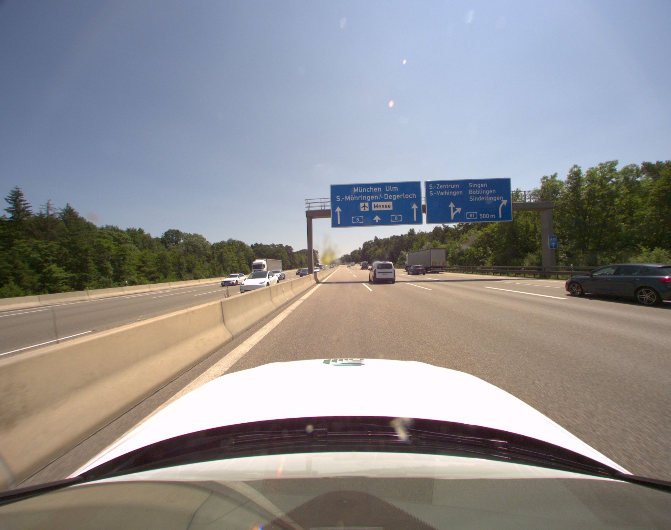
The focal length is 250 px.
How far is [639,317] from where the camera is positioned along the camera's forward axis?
262 inches

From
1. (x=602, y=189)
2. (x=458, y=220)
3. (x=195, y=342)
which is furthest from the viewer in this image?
(x=602, y=189)

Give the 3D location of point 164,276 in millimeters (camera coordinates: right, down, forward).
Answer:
(-46434, 3377, 66226)

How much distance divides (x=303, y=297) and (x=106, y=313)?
399 inches

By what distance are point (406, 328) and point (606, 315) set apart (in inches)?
235

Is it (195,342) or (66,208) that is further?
(66,208)

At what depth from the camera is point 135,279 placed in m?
54.5

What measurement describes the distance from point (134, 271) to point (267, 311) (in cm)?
7429

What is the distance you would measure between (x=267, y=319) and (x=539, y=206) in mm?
28853

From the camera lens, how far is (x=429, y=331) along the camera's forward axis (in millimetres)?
5637

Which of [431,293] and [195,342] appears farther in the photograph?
[431,293]

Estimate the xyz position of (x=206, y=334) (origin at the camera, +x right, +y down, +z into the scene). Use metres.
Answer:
(-2.41, 1.26, 4.54)

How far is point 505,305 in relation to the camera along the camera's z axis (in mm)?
8731

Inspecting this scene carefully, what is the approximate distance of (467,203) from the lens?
80.5 ft

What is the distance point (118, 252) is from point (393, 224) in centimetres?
5765

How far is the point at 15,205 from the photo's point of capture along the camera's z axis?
47312 mm

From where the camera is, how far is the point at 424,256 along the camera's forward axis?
43062mm

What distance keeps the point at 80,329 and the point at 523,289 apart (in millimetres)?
19841

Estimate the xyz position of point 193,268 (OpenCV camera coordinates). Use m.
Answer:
(-43.20, 1.46, 73.99)

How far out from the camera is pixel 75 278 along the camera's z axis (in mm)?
47111

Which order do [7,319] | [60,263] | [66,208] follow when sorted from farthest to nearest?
[60,263] > [66,208] > [7,319]

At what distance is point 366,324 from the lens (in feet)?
20.5

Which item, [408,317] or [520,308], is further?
[520,308]
